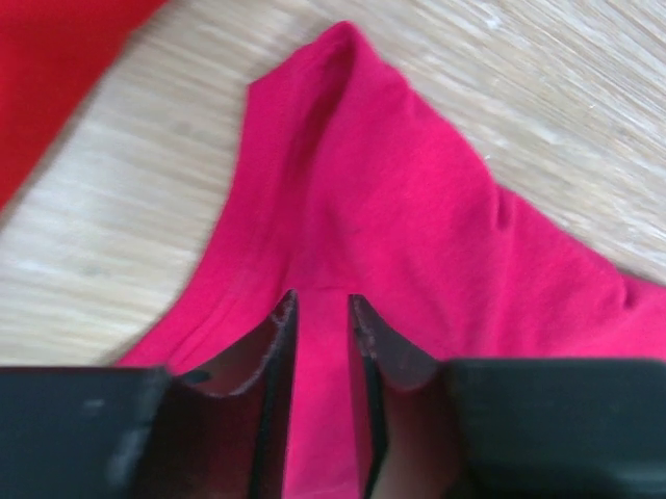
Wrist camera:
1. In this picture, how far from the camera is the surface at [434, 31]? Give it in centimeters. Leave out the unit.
16.4
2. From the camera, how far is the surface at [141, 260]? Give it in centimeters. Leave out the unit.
17.1
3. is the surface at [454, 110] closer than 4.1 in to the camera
No
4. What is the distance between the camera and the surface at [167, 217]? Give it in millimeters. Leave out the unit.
167
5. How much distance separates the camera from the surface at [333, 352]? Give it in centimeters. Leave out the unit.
20.2
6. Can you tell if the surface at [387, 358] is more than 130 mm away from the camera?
No
